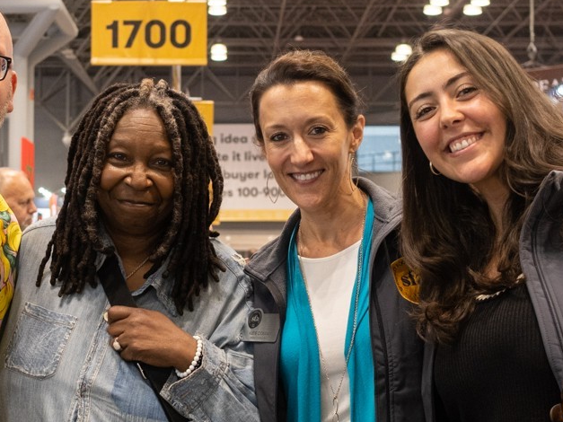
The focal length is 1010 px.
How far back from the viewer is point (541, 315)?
1685 millimetres

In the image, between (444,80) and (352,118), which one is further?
(352,118)

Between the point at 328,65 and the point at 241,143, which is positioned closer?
the point at 328,65

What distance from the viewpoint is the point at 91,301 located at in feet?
6.57

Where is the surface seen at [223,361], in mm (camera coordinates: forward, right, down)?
(1979, -115, 295)

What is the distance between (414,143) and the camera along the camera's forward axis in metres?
2.06

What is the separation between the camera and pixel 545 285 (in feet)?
5.62

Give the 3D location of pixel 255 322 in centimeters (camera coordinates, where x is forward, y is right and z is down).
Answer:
(212, -6, 23)

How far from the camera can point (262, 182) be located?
20.8 metres

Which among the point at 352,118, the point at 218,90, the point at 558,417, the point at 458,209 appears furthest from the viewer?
the point at 218,90

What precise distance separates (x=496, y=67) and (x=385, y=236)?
1.44 feet

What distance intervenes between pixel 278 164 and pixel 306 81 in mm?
201

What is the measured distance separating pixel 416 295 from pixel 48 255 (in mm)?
747

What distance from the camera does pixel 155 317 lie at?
6.33 ft

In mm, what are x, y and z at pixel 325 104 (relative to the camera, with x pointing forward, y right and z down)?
(2307, 98, -241)

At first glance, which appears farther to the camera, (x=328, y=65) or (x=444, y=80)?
(x=328, y=65)

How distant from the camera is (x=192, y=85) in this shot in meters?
25.1

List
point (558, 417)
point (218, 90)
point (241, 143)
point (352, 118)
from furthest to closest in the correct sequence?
point (218, 90)
point (241, 143)
point (352, 118)
point (558, 417)

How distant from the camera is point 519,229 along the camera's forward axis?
1.82 metres

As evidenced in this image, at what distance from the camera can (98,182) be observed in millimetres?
2035

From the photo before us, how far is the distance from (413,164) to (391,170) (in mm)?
19549

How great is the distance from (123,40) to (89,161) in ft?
23.8

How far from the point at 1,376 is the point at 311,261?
0.73 m
